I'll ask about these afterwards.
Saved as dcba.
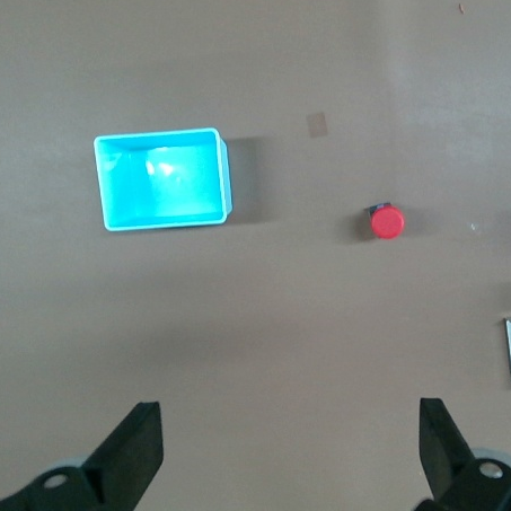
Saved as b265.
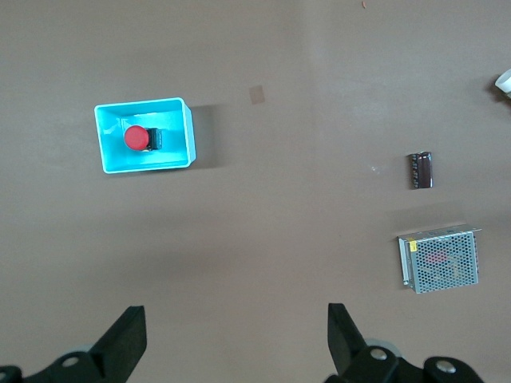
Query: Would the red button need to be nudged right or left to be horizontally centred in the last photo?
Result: right
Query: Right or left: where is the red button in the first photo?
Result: right
